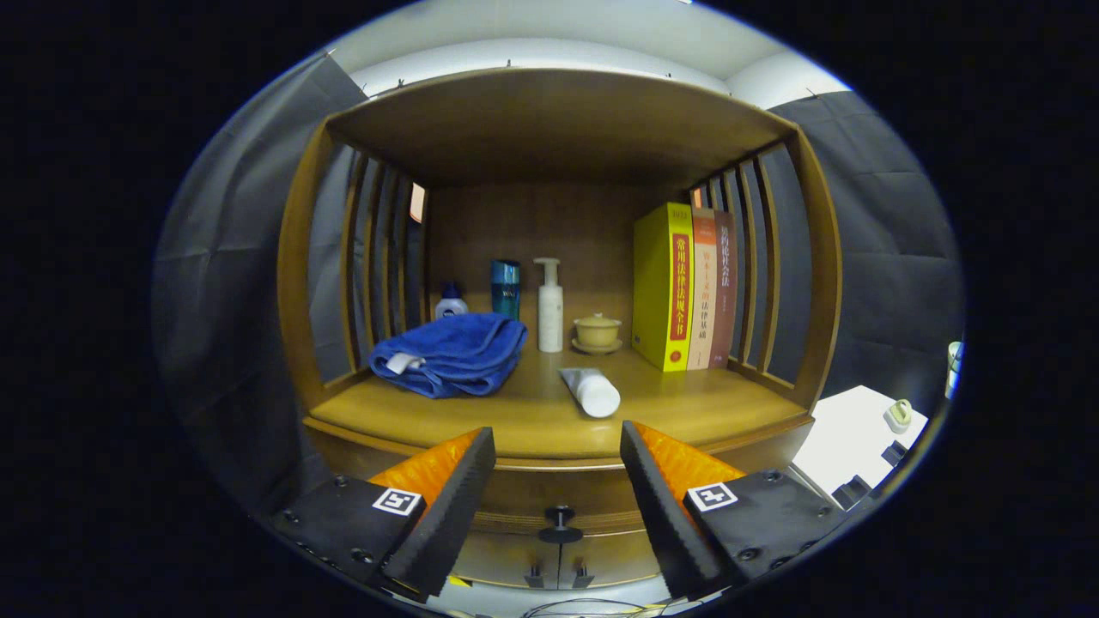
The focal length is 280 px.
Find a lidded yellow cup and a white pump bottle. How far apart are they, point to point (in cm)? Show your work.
Lidded yellow cup: at (598, 330), depth ≈ 47.0 cm
White pump bottle: at (549, 306), depth ≈ 49.8 cm
Gap across the image ≈ 9.4 cm
Depth gap = 49.8 - 47.0 = 2.8 cm
Total distance = √(gap across the image² + depth gap²) = √(9.4² + 2.8²) = 9.8 cm
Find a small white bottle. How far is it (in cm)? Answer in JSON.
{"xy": [451, 301], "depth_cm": 49.4}
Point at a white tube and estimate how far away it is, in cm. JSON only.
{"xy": [590, 390], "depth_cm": 25.9}
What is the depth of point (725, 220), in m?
0.353
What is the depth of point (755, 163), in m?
0.265
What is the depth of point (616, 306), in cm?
54.2
